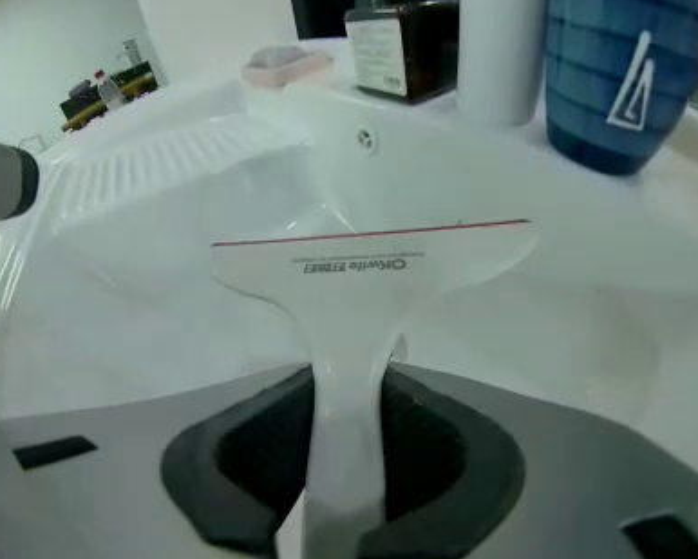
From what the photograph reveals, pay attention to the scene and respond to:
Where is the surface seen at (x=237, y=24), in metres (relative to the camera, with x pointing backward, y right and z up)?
(-0.312, -0.191, 0.413)

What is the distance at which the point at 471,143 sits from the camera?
142 millimetres

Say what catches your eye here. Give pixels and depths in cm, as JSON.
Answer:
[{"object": "squeegee", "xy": [373, 263], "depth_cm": 10.8}]

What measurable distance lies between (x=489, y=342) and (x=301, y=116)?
0.279 metres

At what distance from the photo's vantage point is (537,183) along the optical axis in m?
0.123

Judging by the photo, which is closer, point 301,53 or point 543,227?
point 543,227

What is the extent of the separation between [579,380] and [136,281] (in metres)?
0.371

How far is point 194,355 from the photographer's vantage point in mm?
222

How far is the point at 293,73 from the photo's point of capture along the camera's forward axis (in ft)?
0.823

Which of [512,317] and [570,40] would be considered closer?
[570,40]

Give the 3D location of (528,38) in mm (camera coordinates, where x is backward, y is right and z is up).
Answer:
(-90, 94, 118)

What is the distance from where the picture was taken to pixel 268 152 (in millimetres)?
259

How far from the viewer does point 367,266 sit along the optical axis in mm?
109

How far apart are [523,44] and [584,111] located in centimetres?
5.2

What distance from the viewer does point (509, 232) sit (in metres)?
0.106

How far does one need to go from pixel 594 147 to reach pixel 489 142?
0.190 feet

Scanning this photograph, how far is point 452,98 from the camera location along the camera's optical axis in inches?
6.14

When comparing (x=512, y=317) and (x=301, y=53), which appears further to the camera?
(x=301, y=53)
